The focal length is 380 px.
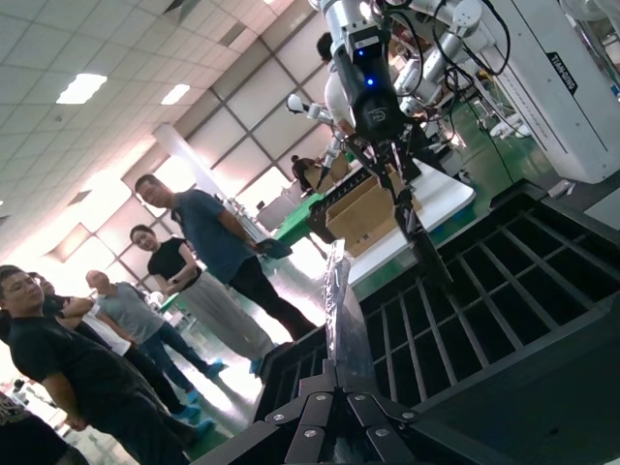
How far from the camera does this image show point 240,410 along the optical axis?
8.754ft

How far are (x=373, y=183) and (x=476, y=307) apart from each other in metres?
1.014

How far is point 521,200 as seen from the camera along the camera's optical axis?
1.916 feet

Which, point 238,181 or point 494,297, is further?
point 238,181

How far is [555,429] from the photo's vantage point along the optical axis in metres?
0.362

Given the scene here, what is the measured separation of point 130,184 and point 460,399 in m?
7.143

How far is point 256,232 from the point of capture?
614.7 centimetres

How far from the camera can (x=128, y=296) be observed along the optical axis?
3394 millimetres

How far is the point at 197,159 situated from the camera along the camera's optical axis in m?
6.658

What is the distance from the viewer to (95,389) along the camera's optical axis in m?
1.865

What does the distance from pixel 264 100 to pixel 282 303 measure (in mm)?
4903

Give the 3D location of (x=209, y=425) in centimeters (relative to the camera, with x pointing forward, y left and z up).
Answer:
(274.1, 71.5, -141.7)

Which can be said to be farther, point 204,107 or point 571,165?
point 204,107

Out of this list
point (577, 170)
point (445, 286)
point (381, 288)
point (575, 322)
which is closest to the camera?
point (575, 322)

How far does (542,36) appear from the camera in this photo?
131.0 cm

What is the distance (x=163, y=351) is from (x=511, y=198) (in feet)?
11.680

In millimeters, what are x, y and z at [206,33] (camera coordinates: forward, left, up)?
(4867, 1307, 2547)
